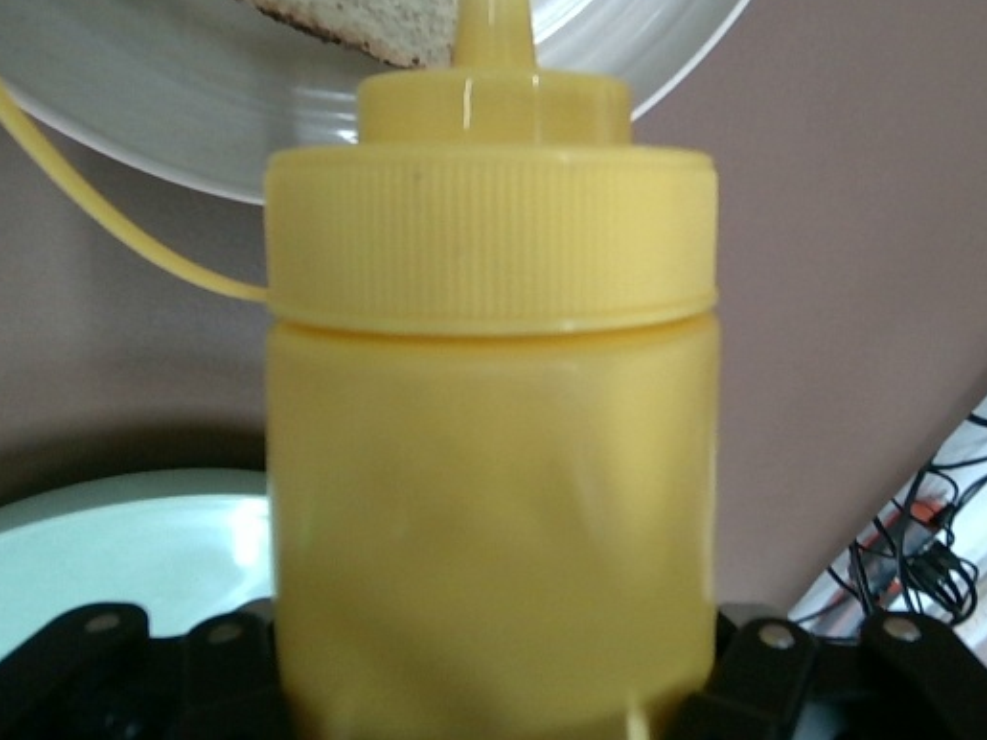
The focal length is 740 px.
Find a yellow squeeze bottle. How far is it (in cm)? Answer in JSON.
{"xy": [493, 347], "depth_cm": 7.4}
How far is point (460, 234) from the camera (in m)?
0.07
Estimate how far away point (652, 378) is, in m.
0.08
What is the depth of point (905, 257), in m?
0.36
